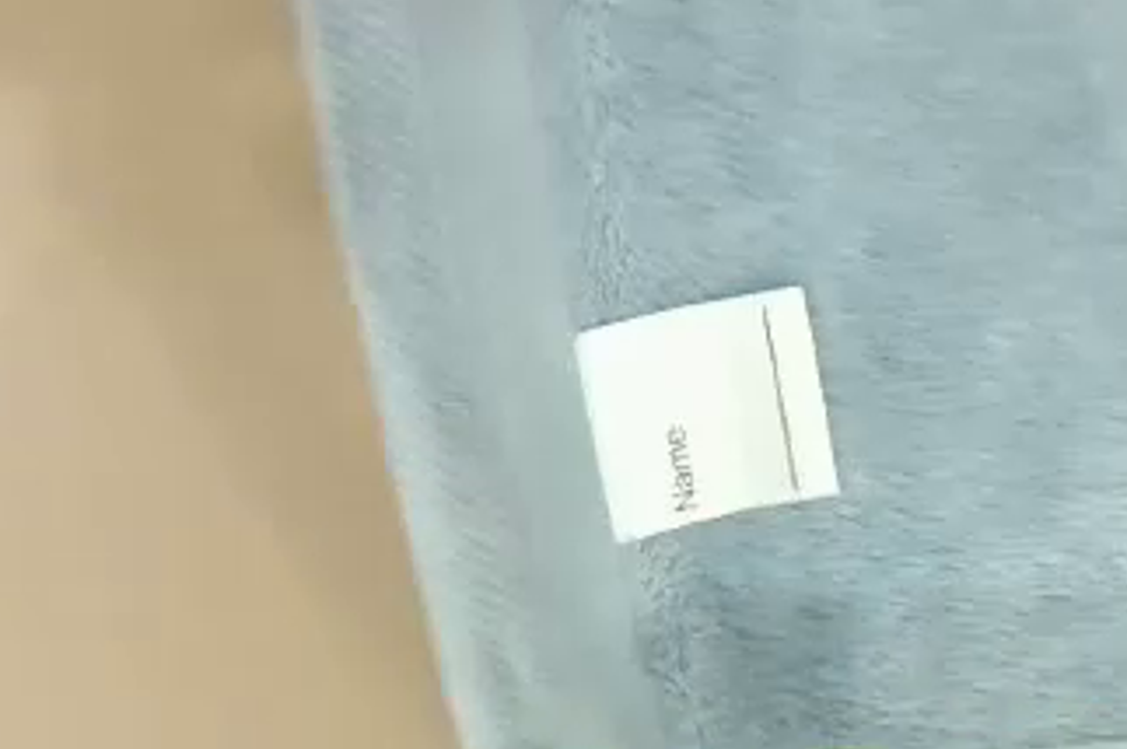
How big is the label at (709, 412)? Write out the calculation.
True size ≈ 3.5 cm
Opposite edges: (591, 439), (820, 388)
Size in pixels = √((820 − 591)² + (439 − 388)²) = 235 px
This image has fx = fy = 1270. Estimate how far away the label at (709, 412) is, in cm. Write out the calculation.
Depth = focal length × true size / size in pixels = 1270 × 3.5 / 235 = 18.9 cm
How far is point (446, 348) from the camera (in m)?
0.188
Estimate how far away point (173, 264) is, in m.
0.187
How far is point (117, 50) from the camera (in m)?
0.177
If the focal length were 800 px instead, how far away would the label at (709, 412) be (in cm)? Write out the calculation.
Depth = focal length × true size / size in pixels = 800 × 3.5 / 235 = 11.9 cm
